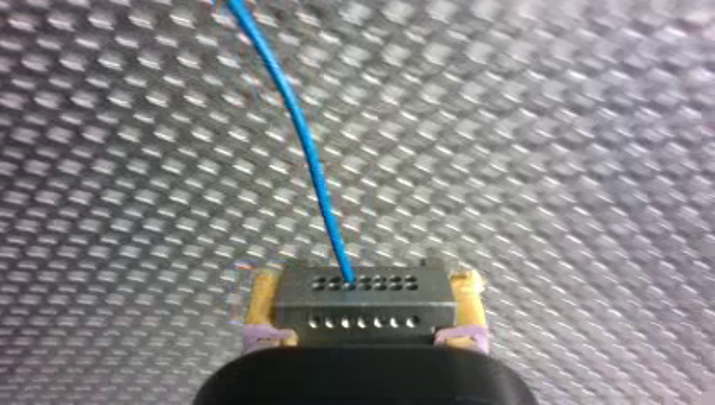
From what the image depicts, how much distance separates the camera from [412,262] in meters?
0.30

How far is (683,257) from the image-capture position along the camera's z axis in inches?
11.29

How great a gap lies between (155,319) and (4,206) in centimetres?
10.9

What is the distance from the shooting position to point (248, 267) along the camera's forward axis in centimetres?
30.7

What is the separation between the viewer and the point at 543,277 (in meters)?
0.30

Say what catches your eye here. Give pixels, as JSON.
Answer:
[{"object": "grey metal connector", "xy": [363, 304]}, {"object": "thin blue cable", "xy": [312, 169]}]

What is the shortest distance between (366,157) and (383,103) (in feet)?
0.10

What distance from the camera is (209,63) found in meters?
0.24

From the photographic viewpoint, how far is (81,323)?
0.34 metres

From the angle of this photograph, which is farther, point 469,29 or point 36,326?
point 36,326

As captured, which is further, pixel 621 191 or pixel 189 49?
pixel 621 191

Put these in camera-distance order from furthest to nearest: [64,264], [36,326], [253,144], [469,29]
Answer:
1. [36,326]
2. [64,264]
3. [253,144]
4. [469,29]

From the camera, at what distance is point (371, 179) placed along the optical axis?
0.27 m

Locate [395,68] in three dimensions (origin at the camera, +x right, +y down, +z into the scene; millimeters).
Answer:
(17, -70, 239)

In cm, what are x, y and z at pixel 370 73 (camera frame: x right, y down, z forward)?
(0.5, -6.8, 24.1)

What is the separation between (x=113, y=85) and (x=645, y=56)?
25.0 centimetres

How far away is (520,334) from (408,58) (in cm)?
19.0

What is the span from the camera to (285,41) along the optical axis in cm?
23.4
